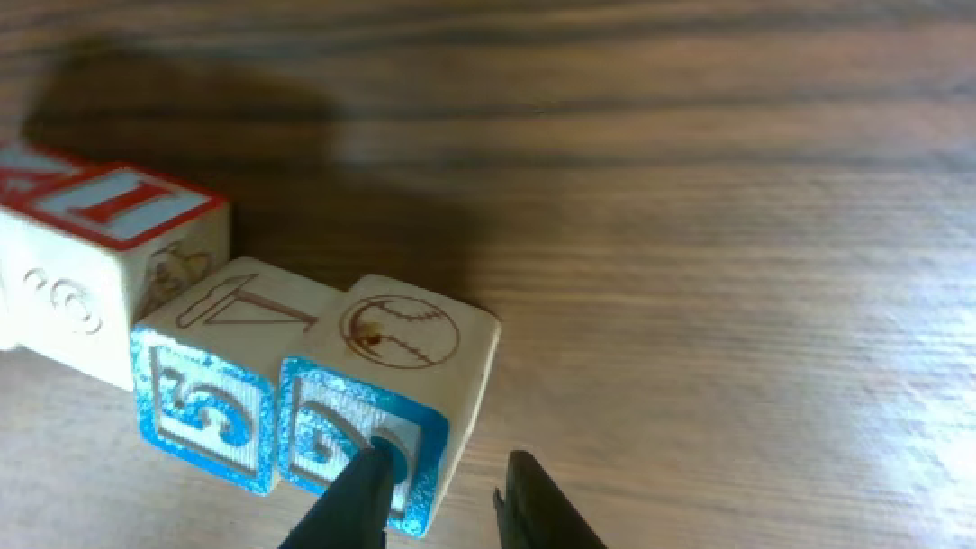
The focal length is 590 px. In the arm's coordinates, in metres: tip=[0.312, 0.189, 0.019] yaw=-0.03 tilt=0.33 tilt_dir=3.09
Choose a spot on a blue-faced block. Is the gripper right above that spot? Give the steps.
Blue-faced block: pixel (207, 344)
Going straight down, the gripper lands at: (440, 478)
Error right in the picture ≈ -0.041 m
Error up in the picture ≈ 0.018 m
Picture right, in the arm's axes = (cos(yaw), sin(yaw)) = (cos(-0.03), sin(-0.03)) = (1.000, -0.030)
Picture up, in the arm's axes = (-sin(yaw), cos(yaw)) = (0.030, 1.000)
Move = error right × picture right + error up × picture up = -0.041 × (1.000, -0.030) + 0.018 × (0.030, 1.000) = (-0.040, 0.019) m
Goal = tip + move = (0.312, 0.189) + (-0.040, 0.019) = (0.272, 0.208) m
Length of the move = √((-0.040)² + 0.019²) = 0.044 m
Lined up (within 0.02 m)? 0.044 ≥ 0.02, so no
